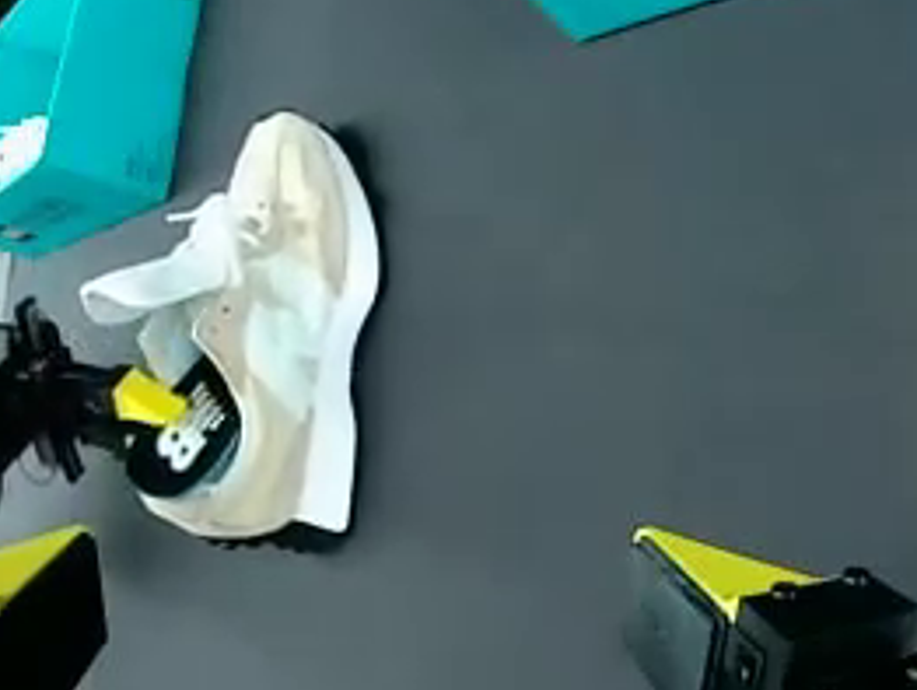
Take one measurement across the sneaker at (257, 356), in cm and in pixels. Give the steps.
Actual span ≈ 21.0 cm
Opposite edges: (210, 201), (309, 522)
Apparent span = √((309 - 210)² + (522 - 201)²) = 336 px
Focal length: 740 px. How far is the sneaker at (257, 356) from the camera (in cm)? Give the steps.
Distance from the camera = focal length × actual span / apparent span = 740 × 21.0 / 336 = 46.2 cm
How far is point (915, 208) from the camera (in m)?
0.26
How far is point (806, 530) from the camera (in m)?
0.26
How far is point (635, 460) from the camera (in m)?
0.33
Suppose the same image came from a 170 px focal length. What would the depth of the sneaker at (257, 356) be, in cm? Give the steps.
Distance from the camera = focal length × actual span / apparent span = 170 × 21.0 / 336 = 10.6 cm
